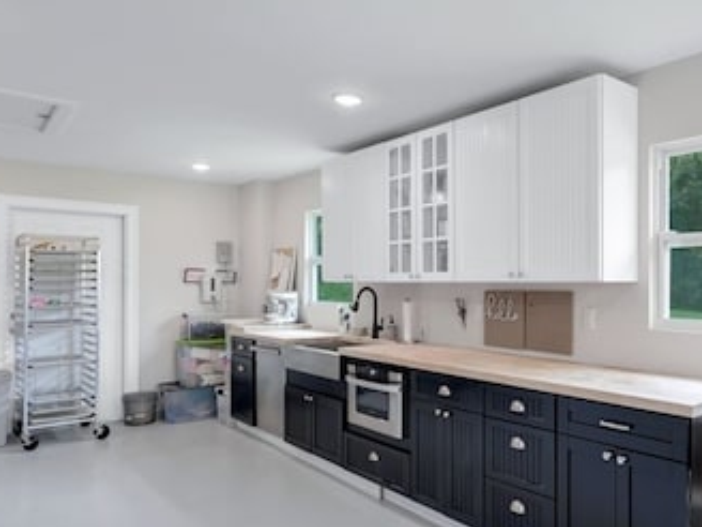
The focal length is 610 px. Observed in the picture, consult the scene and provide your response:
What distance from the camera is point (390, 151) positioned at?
14.1 feet

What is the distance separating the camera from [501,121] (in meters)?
3.30

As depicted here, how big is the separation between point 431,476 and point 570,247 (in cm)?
147

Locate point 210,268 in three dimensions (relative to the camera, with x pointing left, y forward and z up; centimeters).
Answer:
(141, 703, -8)

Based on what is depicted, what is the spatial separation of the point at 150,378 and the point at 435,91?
4565mm

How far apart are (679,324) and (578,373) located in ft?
1.84

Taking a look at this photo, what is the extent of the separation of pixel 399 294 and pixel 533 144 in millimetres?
2022

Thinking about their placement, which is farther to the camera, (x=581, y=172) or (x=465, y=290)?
(x=465, y=290)

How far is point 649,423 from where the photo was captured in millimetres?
2120

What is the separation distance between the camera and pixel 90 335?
6.46 metres

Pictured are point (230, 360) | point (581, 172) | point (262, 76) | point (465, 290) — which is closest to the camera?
point (581, 172)

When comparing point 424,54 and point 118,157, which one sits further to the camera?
point 118,157

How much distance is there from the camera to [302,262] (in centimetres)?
624

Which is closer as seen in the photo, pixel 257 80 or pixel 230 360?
pixel 257 80

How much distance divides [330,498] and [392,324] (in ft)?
4.67

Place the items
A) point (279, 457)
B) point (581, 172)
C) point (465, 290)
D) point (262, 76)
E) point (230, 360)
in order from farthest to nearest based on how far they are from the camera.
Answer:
point (230, 360), point (279, 457), point (465, 290), point (262, 76), point (581, 172)

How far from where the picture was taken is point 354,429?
4.01 meters

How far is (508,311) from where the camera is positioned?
3.68 metres

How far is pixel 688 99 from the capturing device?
2.68 meters

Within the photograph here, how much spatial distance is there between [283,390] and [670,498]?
3.39m

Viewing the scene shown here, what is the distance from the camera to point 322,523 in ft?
11.5

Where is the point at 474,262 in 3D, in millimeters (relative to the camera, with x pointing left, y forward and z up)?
(-728, 3483, 4)

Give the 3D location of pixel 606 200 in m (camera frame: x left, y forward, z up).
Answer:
(-1.23, 2.77, 0.31)
